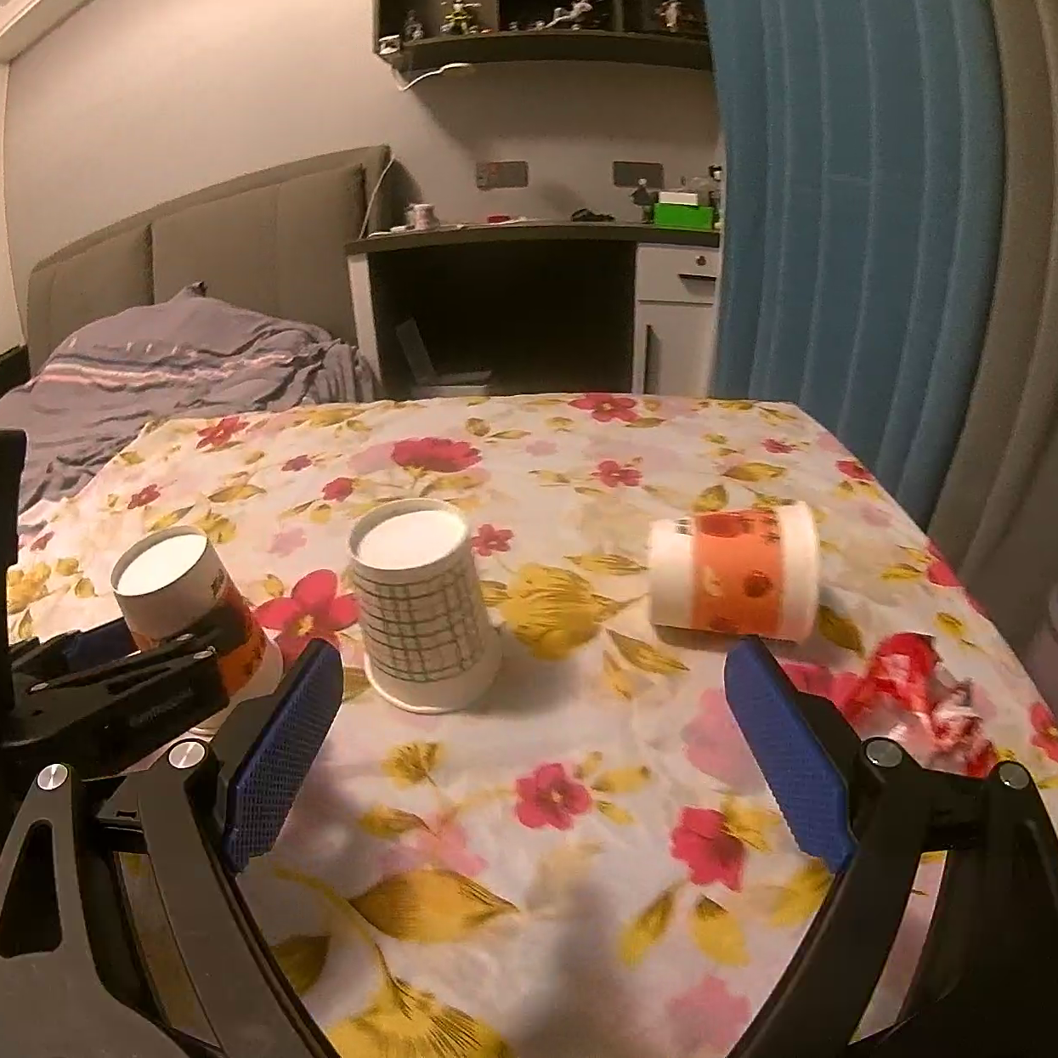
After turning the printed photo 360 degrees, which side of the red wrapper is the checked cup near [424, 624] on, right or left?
left
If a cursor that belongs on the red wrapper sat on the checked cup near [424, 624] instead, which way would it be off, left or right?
left
